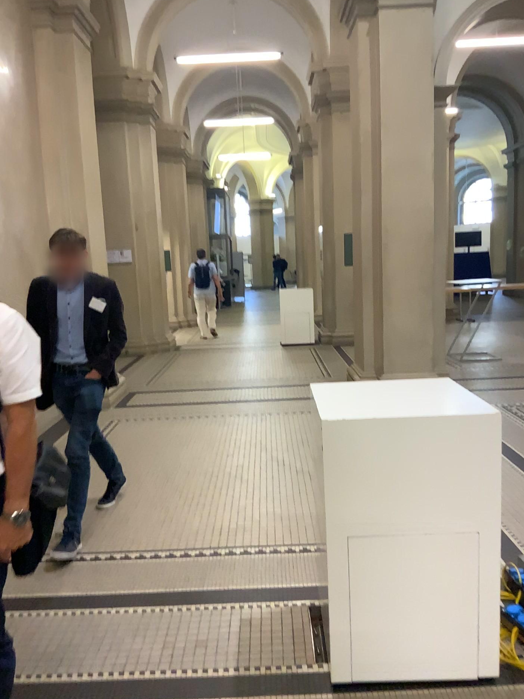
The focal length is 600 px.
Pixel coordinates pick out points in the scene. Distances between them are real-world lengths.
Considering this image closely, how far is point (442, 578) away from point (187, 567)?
1411mm

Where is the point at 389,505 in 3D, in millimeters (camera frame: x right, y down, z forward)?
(438, 536, 2071)

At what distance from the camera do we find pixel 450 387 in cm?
233

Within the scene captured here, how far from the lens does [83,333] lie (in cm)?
345

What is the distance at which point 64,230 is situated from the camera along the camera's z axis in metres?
3.30

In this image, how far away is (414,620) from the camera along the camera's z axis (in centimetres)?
213

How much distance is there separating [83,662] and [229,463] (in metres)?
2.22

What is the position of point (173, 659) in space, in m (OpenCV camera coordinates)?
(-0.34, 1.20, 2.35)

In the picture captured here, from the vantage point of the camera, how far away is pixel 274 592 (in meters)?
2.80

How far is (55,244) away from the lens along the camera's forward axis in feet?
10.6

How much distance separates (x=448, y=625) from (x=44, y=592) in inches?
71.8

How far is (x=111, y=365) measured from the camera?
11.6 ft

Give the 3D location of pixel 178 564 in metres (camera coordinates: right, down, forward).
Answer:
(-0.42, 1.10, 3.08)

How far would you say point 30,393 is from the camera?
174 cm

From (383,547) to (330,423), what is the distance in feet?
1.56

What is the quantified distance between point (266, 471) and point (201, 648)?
6.34 feet

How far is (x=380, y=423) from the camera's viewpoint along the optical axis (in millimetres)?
2027

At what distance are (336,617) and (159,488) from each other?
213cm
